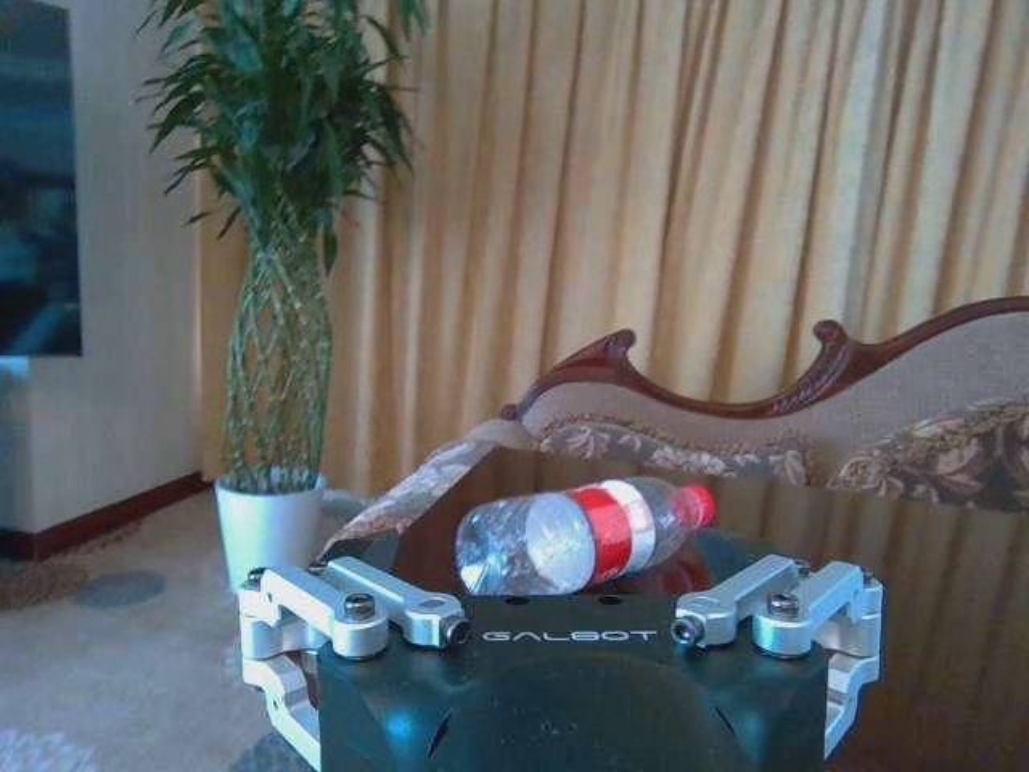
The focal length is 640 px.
width of the bottle near (582, 534)?
A) 2.9 cm
B) 6.0 cm
B)
At what distance from the camera does the bottle near (582, 534) appear?
A) 23.4 cm
B) 14.6 cm
C) 37.6 cm
D) 9.1 cm
C)
